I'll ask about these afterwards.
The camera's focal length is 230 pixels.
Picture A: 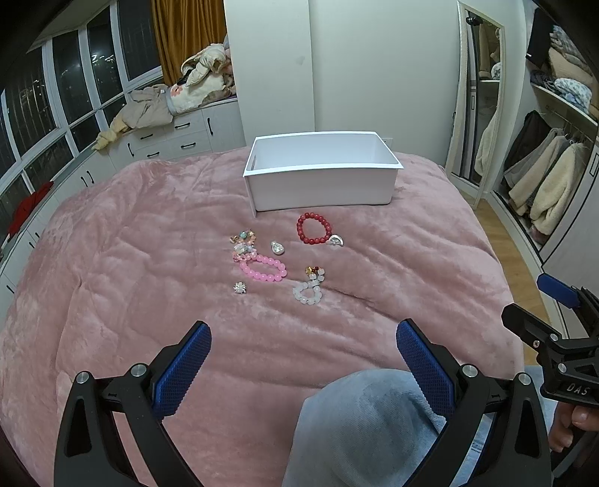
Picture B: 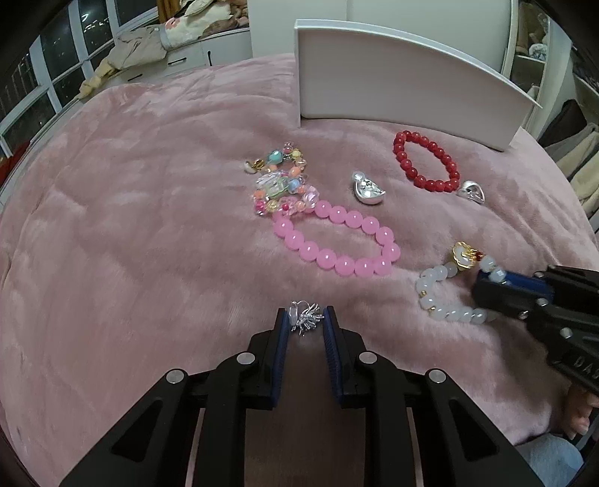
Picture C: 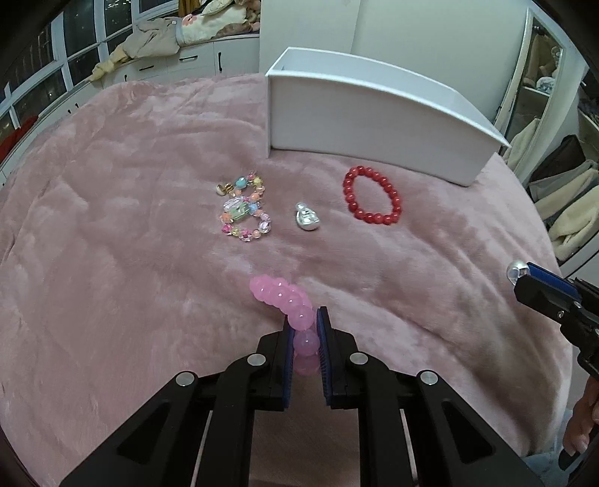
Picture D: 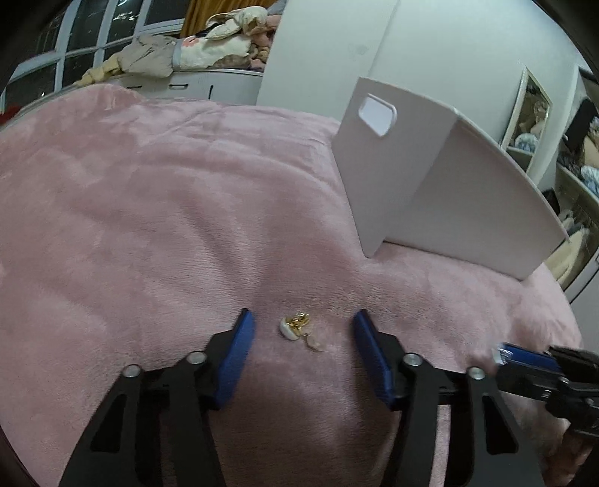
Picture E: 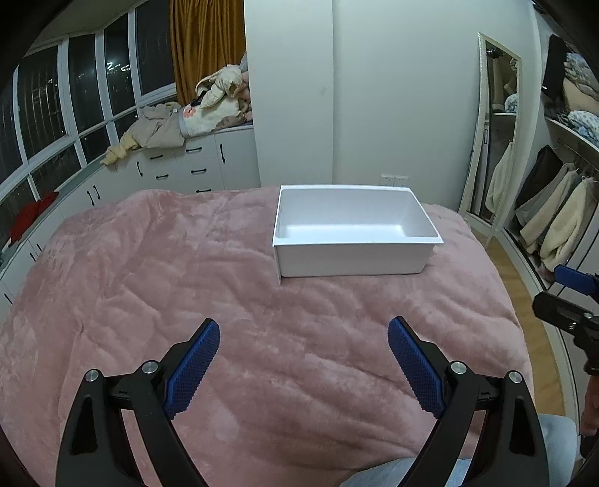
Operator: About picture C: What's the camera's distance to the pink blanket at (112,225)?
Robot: ~18.1 cm
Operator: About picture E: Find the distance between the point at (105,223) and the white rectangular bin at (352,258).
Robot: ~71.0 cm
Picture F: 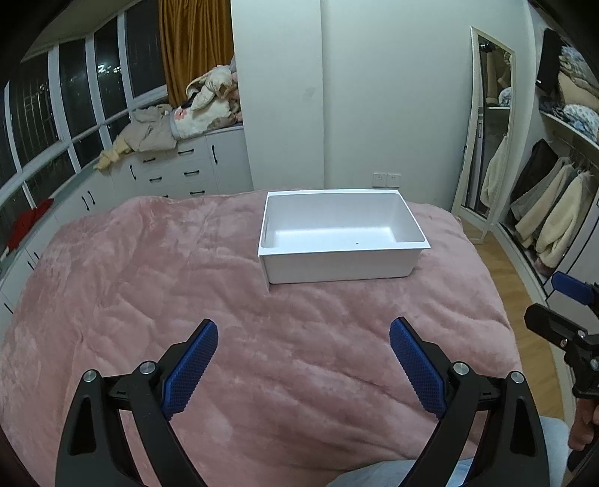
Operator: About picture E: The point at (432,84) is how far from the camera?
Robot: ~78.6 cm
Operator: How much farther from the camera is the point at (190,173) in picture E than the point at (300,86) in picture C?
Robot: 130.5 cm
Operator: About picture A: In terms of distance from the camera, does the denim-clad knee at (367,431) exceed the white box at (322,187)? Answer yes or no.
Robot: no
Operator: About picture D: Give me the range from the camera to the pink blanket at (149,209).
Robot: ~11.2 cm
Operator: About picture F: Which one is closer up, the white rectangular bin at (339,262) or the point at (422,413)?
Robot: the point at (422,413)
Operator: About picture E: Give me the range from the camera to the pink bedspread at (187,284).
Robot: ~41.9 cm
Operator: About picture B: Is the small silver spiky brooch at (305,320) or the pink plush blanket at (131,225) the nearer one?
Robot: the small silver spiky brooch
